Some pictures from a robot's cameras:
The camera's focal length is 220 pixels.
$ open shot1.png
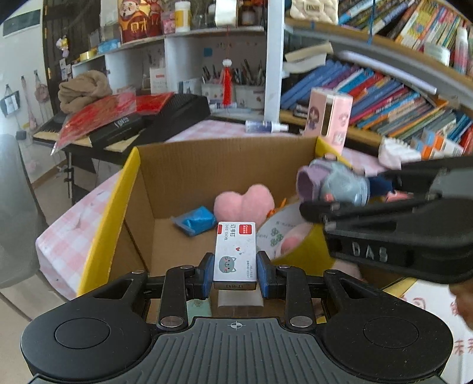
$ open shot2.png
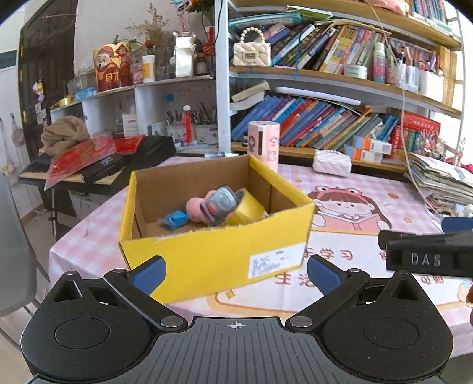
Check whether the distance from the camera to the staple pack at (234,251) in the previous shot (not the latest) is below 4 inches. nope
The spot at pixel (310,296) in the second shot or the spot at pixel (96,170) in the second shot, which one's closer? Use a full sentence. Between the spot at pixel (96,170) in the second shot and the spot at pixel (310,296) in the second shot, the one more in the foreground is the spot at pixel (310,296) in the second shot.
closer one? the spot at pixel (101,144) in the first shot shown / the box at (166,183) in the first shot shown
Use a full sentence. Of the spot at pixel (101,144) in the first shot shown and the box at (166,183) in the first shot shown, nearest the camera position is the box at (166,183) in the first shot shown.
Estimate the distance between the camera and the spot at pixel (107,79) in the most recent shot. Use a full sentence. The photo places the spot at pixel (107,79) in the most recent shot at a depth of 30.0 inches.
